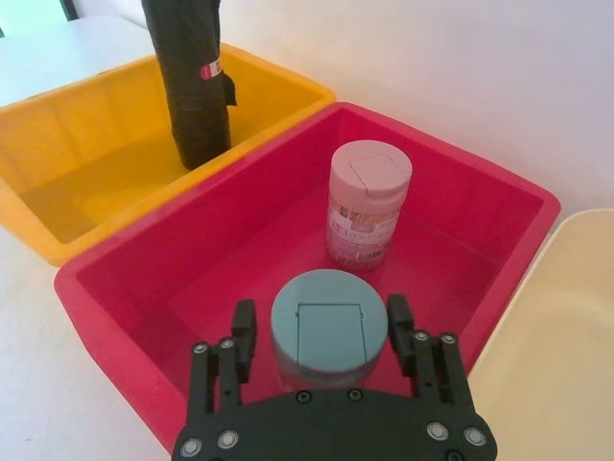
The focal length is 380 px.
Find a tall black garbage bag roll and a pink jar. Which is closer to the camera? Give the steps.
Tall black garbage bag roll: at (184, 26), depth: about 24.7 cm
Pink jar: at (369, 170), depth: about 22.1 cm
Depths: 22.1 < 24.7
Closer to the camera: pink jar
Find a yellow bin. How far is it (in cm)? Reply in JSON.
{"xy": [90, 162], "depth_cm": 33.7}
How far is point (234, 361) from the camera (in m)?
0.144
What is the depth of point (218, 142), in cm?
31.7
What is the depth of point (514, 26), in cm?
26.1
